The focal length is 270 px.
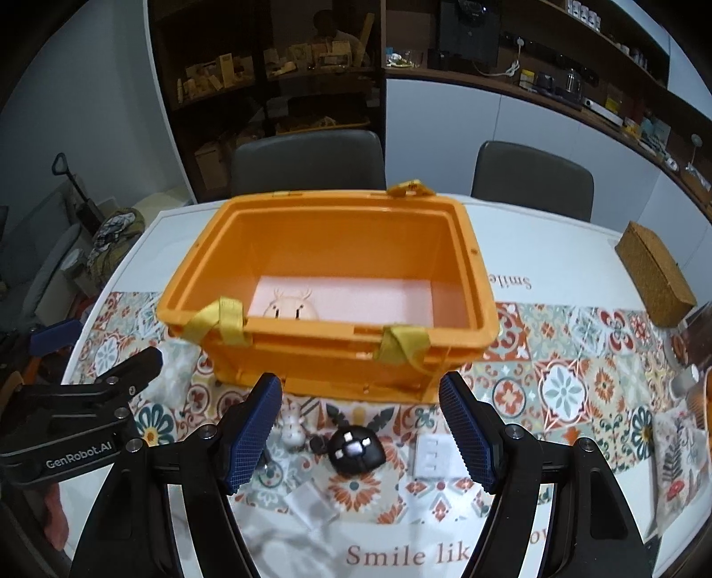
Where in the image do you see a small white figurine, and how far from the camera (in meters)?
(294, 429), 0.255 meters

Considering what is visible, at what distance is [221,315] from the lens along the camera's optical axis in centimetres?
18.8

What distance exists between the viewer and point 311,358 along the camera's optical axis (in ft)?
0.777

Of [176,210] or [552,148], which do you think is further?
[552,148]

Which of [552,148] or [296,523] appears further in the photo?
[552,148]

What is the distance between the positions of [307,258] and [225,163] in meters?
1.011

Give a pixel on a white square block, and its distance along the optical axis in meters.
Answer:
[434,456], 0.243 meters

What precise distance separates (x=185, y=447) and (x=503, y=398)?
1.083 ft

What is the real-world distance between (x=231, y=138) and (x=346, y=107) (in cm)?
54.2

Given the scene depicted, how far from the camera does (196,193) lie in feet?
3.343

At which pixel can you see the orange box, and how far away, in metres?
(338, 356), 0.208 metres

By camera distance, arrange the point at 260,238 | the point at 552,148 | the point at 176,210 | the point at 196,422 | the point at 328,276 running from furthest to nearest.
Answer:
the point at 552,148 > the point at 176,210 > the point at 328,276 > the point at 260,238 > the point at 196,422

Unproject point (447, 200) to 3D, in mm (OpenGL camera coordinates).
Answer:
(101, 122, -288)

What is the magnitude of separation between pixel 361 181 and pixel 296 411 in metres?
0.525

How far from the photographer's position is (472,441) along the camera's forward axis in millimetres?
79

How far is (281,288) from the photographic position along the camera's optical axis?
1.275 feet

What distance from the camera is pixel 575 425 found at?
253 mm

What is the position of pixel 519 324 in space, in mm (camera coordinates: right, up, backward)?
(234, -26, -353)

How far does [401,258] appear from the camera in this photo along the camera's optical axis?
35.4 cm

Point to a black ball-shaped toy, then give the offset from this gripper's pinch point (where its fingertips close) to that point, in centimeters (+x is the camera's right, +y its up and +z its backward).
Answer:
(355, 451), offset (-0.6, -10.5, -11.1)

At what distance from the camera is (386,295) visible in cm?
37.3
